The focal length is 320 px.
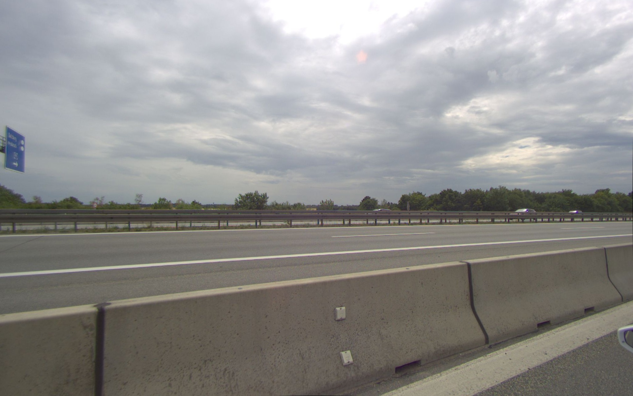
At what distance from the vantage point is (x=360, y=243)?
35.4 ft

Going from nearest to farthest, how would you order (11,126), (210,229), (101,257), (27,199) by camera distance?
(101,257) → (210,229) → (11,126) → (27,199)

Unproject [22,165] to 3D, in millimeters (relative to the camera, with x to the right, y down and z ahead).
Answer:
(-34458, -3861, 37706)

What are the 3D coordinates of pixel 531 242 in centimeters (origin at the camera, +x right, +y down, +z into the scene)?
(793, 151, 1209)

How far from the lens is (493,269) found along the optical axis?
3946 millimetres

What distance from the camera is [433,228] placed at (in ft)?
57.6

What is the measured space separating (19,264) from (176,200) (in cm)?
4562

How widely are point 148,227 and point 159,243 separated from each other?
5515 mm

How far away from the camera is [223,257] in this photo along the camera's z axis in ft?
26.3

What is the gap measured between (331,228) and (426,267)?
8867 mm

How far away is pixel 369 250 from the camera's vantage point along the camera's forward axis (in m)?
9.65

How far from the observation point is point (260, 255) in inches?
323

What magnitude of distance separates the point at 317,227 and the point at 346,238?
13.4ft

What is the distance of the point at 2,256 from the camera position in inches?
303

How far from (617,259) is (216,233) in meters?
11.8

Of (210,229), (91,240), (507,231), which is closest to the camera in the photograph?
(91,240)

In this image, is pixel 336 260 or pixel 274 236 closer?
pixel 336 260

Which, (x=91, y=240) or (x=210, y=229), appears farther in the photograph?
(x=210, y=229)

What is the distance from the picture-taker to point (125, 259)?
7.47 metres

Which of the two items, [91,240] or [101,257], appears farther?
[91,240]

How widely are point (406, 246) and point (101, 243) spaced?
946 centimetres

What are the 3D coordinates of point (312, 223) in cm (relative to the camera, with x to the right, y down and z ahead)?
(-36, 130, 1907)

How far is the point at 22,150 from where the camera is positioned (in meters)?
37.8
